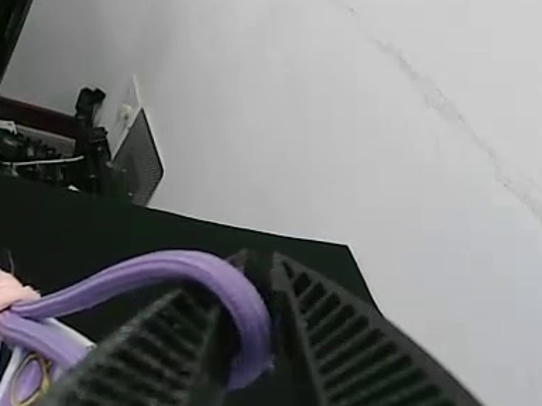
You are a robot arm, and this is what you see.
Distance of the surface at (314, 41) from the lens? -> 103.9 cm.
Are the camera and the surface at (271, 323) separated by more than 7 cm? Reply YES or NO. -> YES.
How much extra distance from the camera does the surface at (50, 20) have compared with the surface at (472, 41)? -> 108.0 cm.
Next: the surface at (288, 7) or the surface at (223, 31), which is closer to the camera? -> The surface at (288, 7).
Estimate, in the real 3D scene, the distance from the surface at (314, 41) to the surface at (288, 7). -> 13.0 cm.
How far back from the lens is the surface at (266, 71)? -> 114.9 cm.
